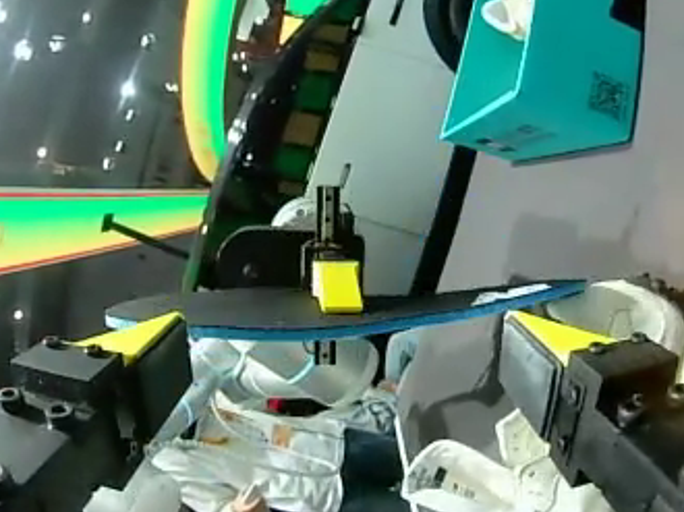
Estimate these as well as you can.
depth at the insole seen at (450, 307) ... 0.7ft
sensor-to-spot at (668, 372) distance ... 0.2ft
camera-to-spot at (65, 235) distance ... 18.8ft
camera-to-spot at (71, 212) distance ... 18.8ft
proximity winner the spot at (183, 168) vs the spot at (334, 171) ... the spot at (334, 171)
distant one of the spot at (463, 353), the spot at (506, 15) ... the spot at (463, 353)
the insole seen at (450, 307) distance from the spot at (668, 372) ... 0.5ft
